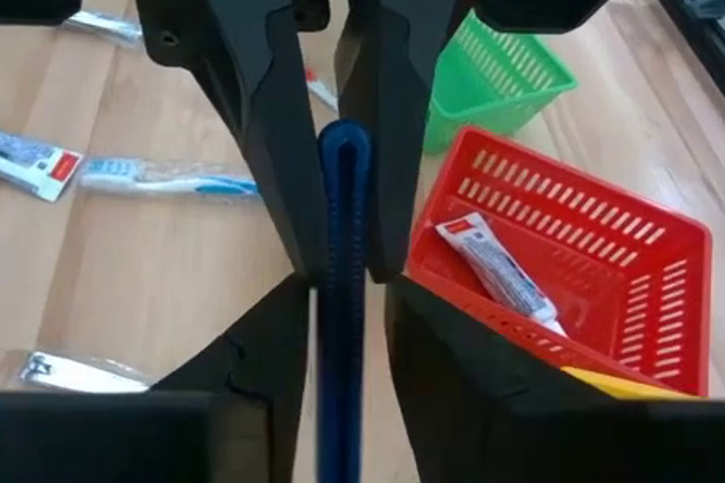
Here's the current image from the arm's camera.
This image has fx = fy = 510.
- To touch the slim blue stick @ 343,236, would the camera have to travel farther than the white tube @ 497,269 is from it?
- no
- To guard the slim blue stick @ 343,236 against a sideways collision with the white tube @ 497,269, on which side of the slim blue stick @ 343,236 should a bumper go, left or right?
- right
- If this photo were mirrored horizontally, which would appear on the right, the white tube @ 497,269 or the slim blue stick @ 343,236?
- the slim blue stick
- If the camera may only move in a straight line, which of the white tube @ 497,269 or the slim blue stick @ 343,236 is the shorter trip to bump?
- the slim blue stick
